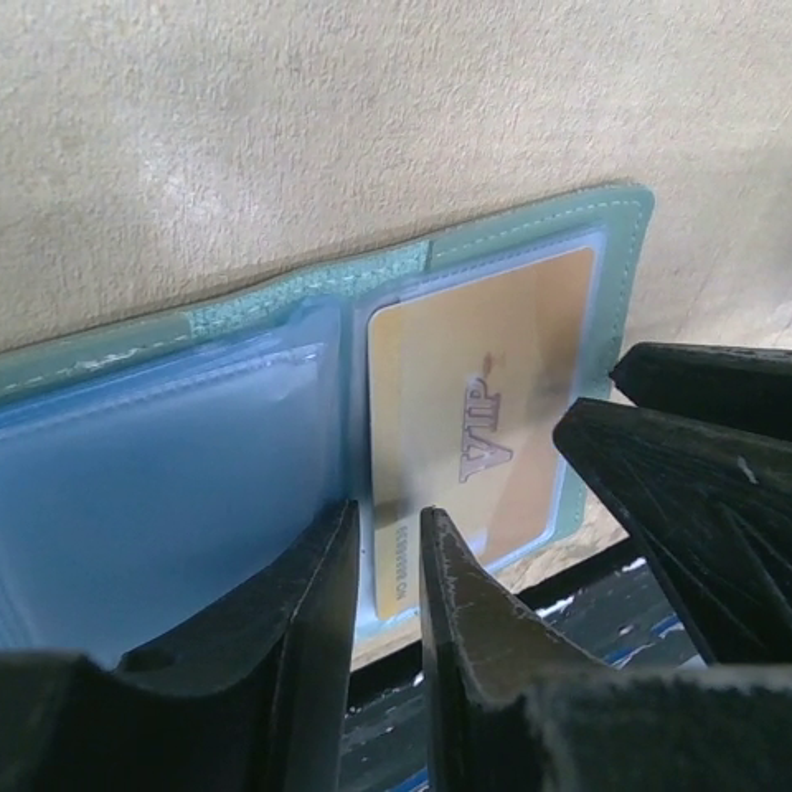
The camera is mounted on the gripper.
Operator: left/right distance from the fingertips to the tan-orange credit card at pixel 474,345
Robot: The lateral shift required before the jaws line up with the tan-orange credit card at pixel 474,345 is 0.018 meters to the right.
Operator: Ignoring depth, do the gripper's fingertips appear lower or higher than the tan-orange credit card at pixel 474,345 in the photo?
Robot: In the photo, the gripper's fingertips appear lower than the tan-orange credit card at pixel 474,345.
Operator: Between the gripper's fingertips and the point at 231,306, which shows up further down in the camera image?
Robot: In the camera image, the gripper's fingertips appear further down.
